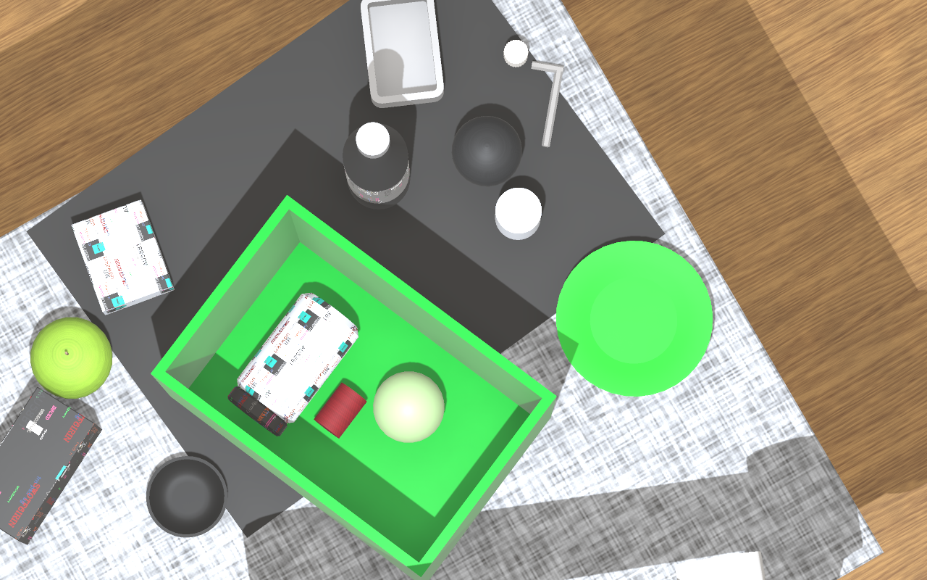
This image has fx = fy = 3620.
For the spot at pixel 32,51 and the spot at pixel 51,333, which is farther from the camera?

The spot at pixel 32,51.

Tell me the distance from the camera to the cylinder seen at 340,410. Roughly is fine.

Roughly 11 ft.

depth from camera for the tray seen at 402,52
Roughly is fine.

Roughly 11 ft.

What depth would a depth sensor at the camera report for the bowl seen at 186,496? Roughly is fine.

Roughly 11 ft.

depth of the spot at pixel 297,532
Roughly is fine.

Roughly 11 ft.

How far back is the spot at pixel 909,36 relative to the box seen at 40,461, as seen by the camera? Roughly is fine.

Roughly 3 ft.

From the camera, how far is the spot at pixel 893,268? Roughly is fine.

Roughly 14 ft.

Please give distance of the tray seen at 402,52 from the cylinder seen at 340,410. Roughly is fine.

Roughly 1 ft.

